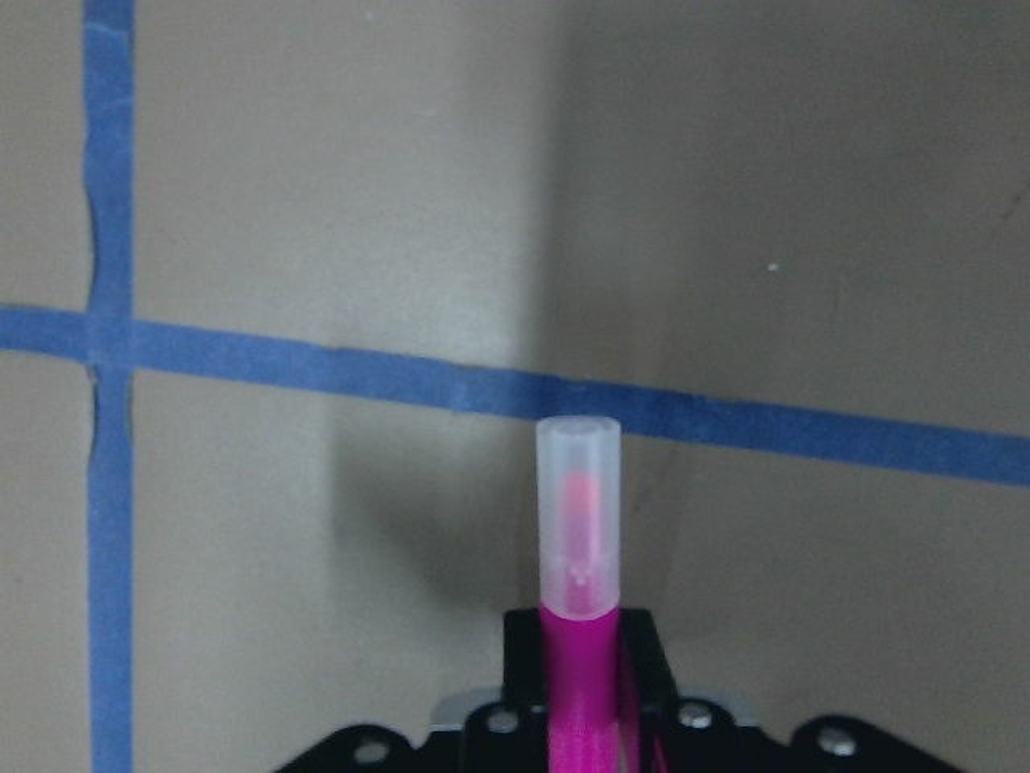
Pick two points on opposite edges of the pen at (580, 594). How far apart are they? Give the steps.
Actual span: about 1.5 cm
Edges: (541, 594), (618, 594)
Apparent span = 618 - 541 = 77 px
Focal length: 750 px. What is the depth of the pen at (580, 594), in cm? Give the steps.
Depth = focal length * actual span / apparent span = 750 * 1.5 / 77 = 14.6 cm
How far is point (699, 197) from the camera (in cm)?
14.0
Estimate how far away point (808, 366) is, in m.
0.146
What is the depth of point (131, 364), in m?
0.152
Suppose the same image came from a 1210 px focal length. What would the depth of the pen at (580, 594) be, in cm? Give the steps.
Depth = focal length * actual span / apparent span = 1210 * 1.5 / 77 = 23.6 cm
